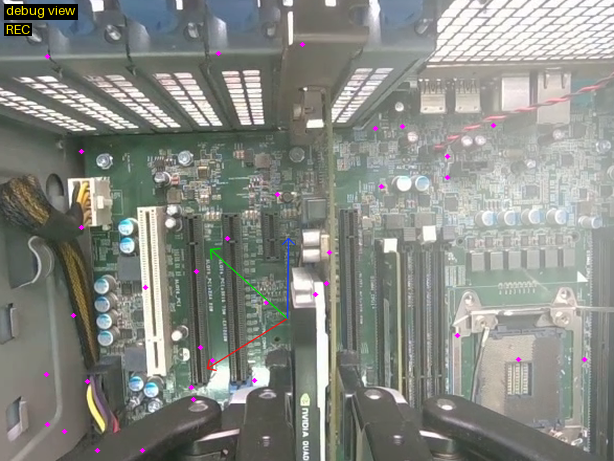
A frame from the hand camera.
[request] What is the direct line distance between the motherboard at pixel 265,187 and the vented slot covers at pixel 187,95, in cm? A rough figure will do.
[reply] 8 centimeters
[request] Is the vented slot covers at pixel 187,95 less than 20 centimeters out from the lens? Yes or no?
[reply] yes
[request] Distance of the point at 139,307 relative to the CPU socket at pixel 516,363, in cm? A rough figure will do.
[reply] 21 centimeters
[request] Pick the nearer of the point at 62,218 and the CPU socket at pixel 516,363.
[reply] the point at 62,218
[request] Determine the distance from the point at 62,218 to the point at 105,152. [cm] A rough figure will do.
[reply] 7 centimeters
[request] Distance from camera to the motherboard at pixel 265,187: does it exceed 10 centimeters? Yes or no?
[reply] yes
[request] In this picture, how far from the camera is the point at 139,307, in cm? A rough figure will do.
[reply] 22 centimeters
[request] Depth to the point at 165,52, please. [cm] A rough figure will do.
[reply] 11 centimeters
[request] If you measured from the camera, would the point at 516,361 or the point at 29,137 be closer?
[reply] the point at 29,137
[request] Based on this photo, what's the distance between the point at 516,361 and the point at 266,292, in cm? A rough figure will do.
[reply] 15 centimeters
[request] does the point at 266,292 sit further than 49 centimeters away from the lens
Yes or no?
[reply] no
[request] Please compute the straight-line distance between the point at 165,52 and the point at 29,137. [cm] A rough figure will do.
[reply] 11 centimeters
